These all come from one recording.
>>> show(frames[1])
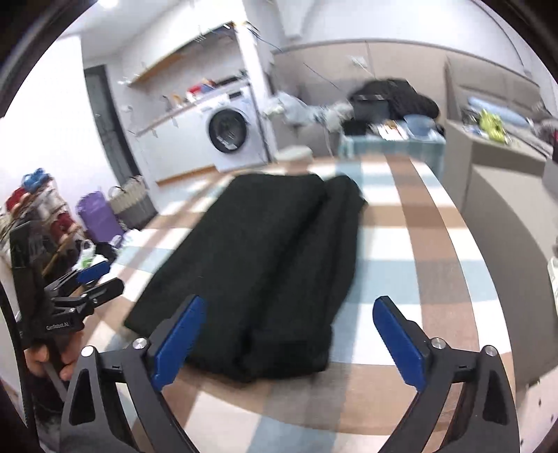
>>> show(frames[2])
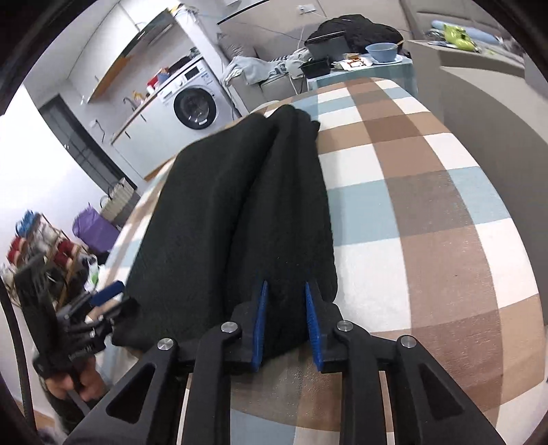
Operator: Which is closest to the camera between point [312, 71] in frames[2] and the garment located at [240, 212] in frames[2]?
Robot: The garment located at [240, 212] in frames[2]
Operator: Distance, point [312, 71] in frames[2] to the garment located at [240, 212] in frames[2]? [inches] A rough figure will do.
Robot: 43 inches
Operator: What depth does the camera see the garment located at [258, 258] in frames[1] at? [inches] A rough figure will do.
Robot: 9 inches
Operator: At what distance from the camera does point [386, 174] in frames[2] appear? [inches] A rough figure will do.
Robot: 7 inches
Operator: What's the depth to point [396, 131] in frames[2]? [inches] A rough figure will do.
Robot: 8 inches
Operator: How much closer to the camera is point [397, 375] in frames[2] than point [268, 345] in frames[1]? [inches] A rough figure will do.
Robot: 4 inches
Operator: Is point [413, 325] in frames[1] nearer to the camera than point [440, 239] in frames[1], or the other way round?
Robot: Point [413, 325] in frames[1]
